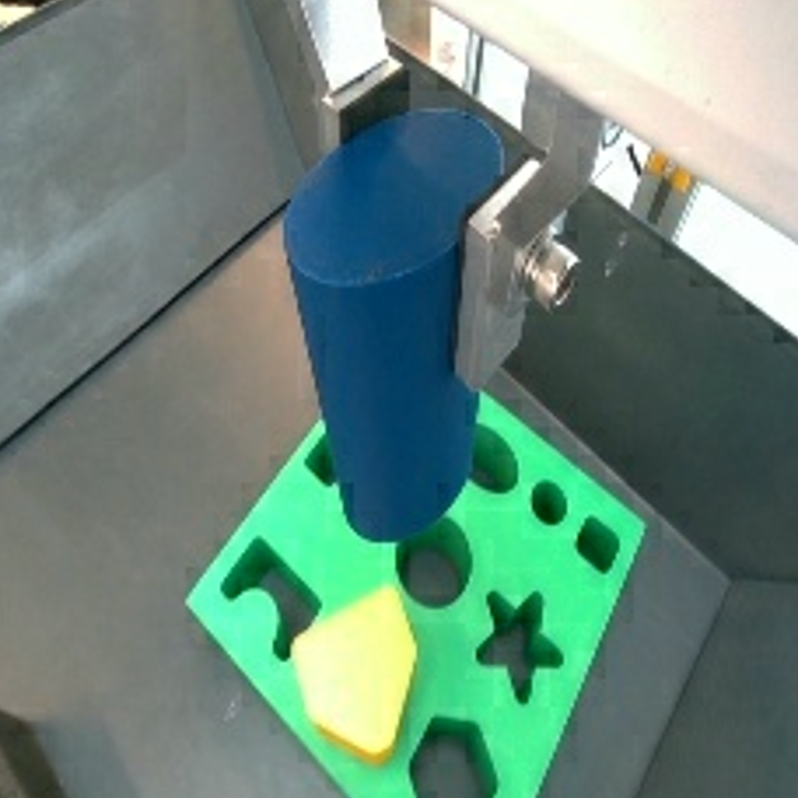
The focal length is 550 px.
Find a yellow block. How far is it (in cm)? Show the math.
Pixel: (355, 666)
Endpoints: (307, 700), (413, 664)
Apparent size = sqrt((413 - 307)**2 + (700 - 664)**2) = 112 px
Physical size ~ 5.9 cm
Depth = focal length * physical size / apparent size = 550 * 5.9 / 112 = 29.0 cm
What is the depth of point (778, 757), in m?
0.326
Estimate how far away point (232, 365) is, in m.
0.503
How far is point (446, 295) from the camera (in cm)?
12.3
